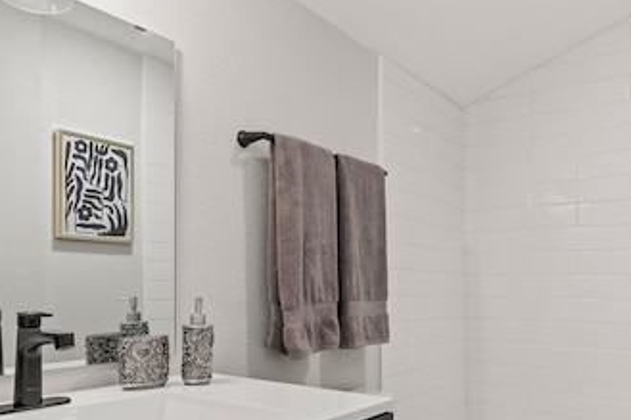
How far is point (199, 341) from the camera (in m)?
1.40
